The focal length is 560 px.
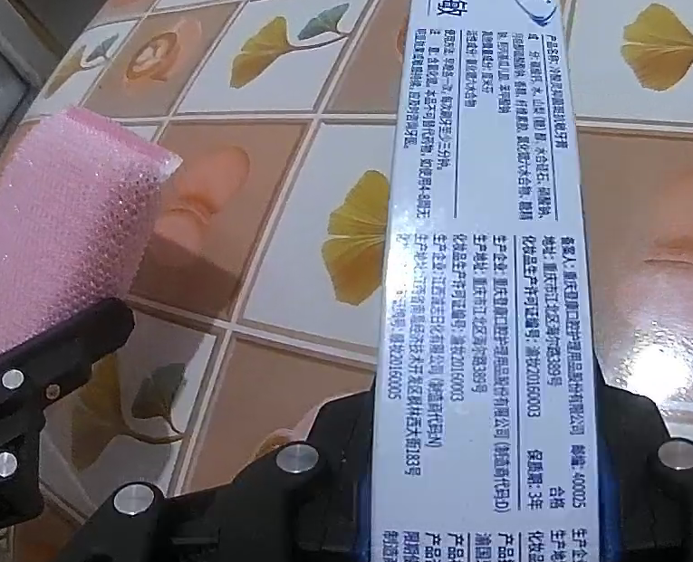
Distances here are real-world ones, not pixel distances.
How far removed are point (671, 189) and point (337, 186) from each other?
123 mm

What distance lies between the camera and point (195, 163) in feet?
0.848

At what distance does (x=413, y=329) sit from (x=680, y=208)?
4.74 inches

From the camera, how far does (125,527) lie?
6.9cm

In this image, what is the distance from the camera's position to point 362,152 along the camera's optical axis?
218 mm

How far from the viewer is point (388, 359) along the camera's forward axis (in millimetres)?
85

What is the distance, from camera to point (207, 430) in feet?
0.634

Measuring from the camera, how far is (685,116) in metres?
0.165

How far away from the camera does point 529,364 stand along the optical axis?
3.16 inches

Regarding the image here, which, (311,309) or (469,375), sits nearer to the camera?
(469,375)

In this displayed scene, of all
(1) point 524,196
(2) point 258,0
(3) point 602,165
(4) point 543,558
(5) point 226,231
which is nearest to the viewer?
(4) point 543,558

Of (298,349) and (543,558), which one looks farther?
(298,349)

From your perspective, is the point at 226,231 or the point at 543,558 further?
the point at 226,231

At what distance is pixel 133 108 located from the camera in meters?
0.307

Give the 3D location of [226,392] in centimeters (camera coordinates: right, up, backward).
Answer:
(-4.4, -4.0, -19.7)

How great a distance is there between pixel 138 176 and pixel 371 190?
0.086m

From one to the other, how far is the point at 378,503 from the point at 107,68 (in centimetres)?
36.6

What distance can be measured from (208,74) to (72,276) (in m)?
0.167

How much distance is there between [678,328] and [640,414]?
0.078m

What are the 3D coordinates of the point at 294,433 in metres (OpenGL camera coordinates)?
(-0.018, -0.050, -0.179)

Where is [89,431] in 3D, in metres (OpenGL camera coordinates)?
(-0.113, -0.065, -0.217)

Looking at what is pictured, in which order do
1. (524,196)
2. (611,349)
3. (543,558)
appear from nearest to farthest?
1. (543,558)
2. (524,196)
3. (611,349)

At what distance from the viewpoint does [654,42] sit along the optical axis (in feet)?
0.601
